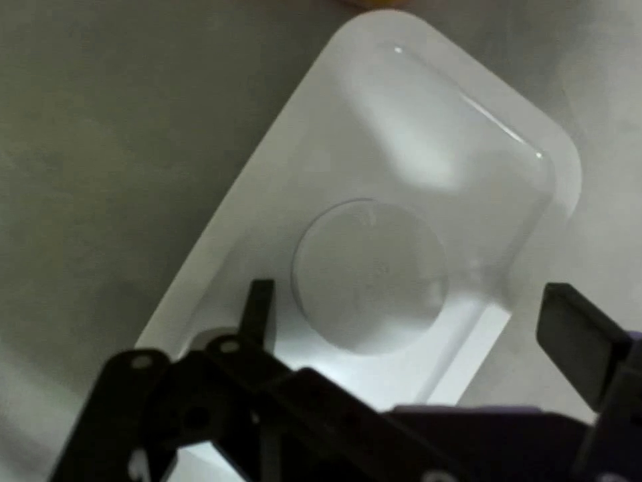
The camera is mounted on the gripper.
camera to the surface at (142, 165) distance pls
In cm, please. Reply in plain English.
The surface at (142, 165) has a depth from the camera of 18.2 cm.
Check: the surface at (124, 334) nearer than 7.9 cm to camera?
No.
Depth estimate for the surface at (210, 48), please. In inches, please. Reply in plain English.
From where the picture was taken, the surface at (210, 48) is about 7.2 in away.
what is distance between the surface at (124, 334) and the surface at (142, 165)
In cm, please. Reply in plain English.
The direct distance between the surface at (124, 334) and the surface at (142, 165) works out to 6.4 cm.
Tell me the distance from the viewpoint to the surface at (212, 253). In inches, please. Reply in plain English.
From the viewpoint of this photo, the surface at (212, 253) is 6.7 in away.
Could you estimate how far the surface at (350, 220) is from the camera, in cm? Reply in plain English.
The range from the camera to the surface at (350, 220) is 17.8 cm.
